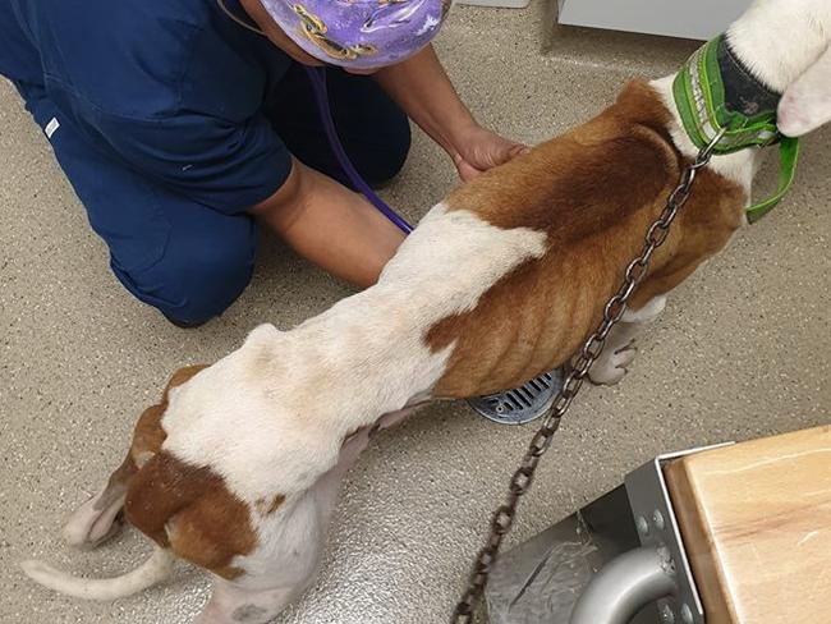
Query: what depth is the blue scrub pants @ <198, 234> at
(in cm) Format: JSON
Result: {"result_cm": 140.5}
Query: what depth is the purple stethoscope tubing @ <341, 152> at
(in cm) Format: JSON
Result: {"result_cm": 152.6}
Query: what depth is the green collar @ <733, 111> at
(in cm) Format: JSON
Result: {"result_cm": 124.1}
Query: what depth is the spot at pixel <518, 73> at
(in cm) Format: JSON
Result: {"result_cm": 187.9}
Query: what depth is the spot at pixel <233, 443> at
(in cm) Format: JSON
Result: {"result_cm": 109.5}
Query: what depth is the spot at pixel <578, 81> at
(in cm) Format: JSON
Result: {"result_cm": 188.0}
